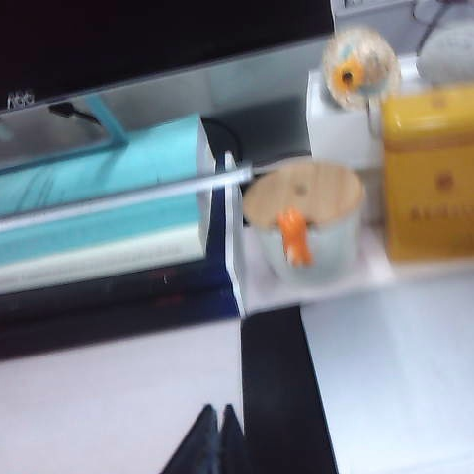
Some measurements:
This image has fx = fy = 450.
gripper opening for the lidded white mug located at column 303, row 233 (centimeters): 9.1
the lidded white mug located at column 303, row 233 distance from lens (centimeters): 33.4
